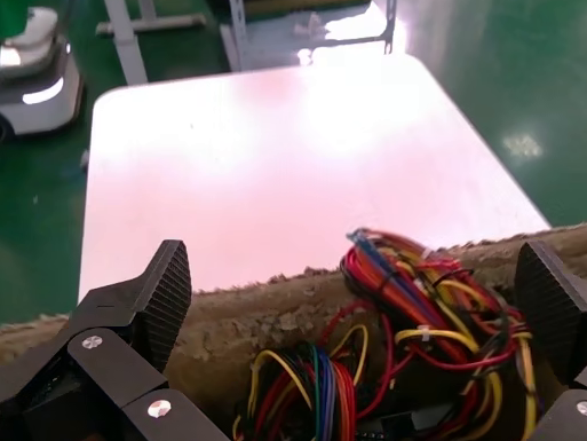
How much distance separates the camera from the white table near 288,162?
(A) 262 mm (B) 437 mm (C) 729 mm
C
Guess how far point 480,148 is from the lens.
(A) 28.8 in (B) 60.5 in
A
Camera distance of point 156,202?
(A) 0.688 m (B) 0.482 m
A
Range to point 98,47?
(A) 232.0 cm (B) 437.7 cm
A
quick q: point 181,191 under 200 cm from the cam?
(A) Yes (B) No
A
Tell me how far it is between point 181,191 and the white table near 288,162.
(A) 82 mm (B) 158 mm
B
